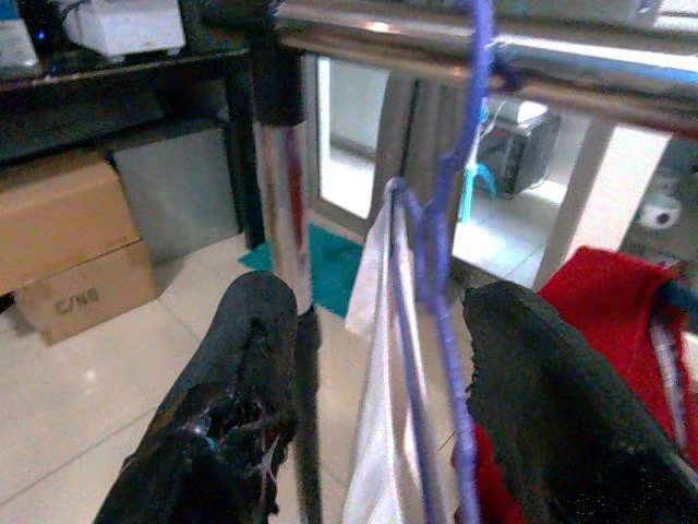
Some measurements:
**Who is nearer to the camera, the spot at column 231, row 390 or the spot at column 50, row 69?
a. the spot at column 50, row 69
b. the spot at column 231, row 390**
b

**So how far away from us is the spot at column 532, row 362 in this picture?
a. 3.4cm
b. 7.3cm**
b

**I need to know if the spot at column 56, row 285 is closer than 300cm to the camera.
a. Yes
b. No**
a

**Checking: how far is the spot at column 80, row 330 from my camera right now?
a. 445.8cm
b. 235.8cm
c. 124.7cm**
c

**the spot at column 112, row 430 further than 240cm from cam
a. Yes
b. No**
b

